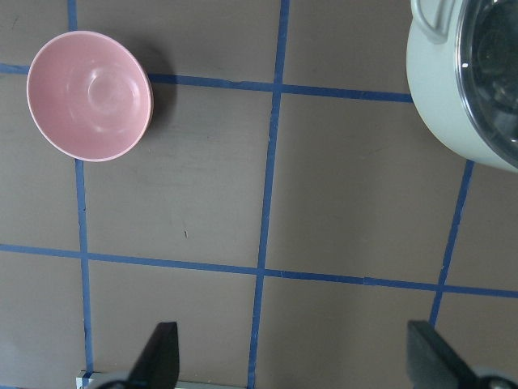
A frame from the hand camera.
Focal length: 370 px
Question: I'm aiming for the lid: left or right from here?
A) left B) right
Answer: B

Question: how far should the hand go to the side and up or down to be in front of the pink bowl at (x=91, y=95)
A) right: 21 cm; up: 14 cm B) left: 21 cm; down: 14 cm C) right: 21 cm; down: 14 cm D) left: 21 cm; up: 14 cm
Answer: D

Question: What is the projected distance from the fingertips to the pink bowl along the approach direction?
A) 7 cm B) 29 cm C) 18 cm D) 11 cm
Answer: B

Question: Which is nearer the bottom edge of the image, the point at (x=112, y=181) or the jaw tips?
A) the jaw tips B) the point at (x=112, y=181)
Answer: A

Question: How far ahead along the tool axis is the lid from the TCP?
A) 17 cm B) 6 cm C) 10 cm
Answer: A

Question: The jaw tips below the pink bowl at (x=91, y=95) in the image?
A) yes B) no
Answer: A

